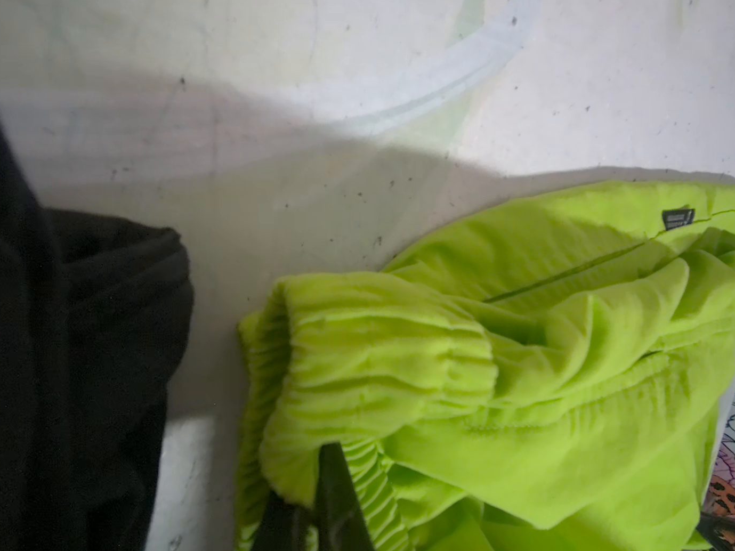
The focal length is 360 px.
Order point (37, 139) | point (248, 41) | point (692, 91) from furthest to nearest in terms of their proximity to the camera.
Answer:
point (692, 91) > point (248, 41) > point (37, 139)

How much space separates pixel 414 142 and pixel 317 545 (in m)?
0.108

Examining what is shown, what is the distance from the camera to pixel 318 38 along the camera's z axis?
0.094m

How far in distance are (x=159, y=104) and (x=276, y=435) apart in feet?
0.244

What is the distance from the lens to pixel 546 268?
17.9 centimetres

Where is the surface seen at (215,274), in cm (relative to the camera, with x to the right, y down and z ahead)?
(-4.1, 0.0, 9.0)

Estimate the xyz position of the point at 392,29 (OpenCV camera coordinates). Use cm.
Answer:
(0.7, -7.1, 10.8)

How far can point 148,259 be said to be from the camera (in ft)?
0.217

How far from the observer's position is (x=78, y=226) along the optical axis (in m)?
0.062

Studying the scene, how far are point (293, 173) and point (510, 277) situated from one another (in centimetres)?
10.9

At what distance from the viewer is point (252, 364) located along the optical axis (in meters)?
0.090

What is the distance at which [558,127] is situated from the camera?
0.589 ft

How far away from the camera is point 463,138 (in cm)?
14.0

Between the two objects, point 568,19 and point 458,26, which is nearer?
point 458,26

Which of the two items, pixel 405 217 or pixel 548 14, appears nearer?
pixel 405 217

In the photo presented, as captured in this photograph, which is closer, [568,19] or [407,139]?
[407,139]

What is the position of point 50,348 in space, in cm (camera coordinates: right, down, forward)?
(-4.9, 1.1, 4.9)

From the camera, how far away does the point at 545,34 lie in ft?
0.521

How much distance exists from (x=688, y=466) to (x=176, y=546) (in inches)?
14.61

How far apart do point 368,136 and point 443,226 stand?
0.048 meters

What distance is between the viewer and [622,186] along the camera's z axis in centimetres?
22.2

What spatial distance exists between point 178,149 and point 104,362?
46 mm

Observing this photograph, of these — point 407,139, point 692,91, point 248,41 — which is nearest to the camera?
point 248,41
